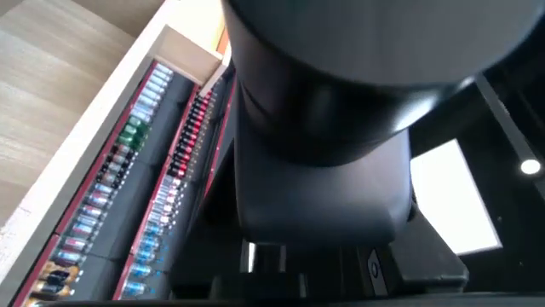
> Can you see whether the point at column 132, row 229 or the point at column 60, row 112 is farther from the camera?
The point at column 132, row 229.
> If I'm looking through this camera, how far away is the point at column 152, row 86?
2.30 m.
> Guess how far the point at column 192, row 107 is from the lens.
2.45 m.
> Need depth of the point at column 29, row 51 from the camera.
0.51 m.
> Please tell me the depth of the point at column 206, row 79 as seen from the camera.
0.79 m.
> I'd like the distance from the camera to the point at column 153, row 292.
1.70 m.
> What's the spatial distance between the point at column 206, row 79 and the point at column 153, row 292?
1.52 m.
